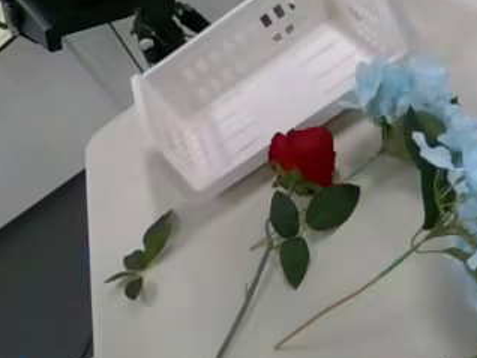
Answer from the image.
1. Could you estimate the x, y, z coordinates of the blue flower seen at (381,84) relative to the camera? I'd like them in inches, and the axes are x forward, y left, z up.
(21.7, -5.7, 3.0)
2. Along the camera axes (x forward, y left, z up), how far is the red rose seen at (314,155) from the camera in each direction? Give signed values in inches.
(26.3, -3.8, 0.5)
